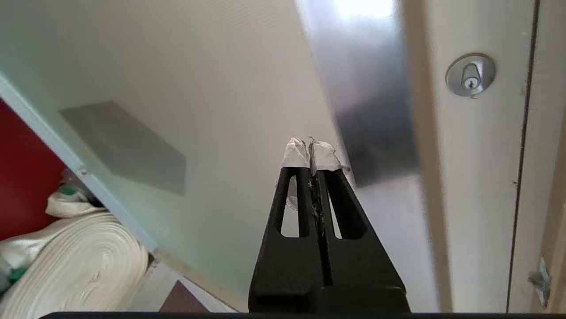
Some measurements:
Query: Find the distance between pixel x=138, y=145 and the camera. (Unit: mm) Return JSON.
Result: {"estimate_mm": 381}
Query: Find the distance between pixel x=25, y=229 and the camera. (Unit: mm) Return JSON.
Result: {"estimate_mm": 541}
Query: Find the distance between pixel x=47, y=298 and the camera. (Unit: mm) Return JSON.
Result: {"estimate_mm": 472}
Query: Find the distance between pixel x=111, y=301 and the camera. (Unit: mm) Return JSON.
Result: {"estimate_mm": 548}
Query: Find the distance between pixel x=23, y=161 and the camera. (Unit: mm) Return JSON.
Result: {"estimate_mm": 547}
Query: Find the distance between pixel x=101, y=147 and the camera. (Unit: mm) Return JSON.
Result: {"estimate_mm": 431}
Query: Please tell me the depth of pixel x=66, y=277 as seen from the camera. (Unit: mm) Return JSON.
Result: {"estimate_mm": 498}
Query: Determine the distance from pixel x=25, y=229 to pixel x=47, y=298. (Unit: mm) Return JSON.
Result: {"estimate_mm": 155}
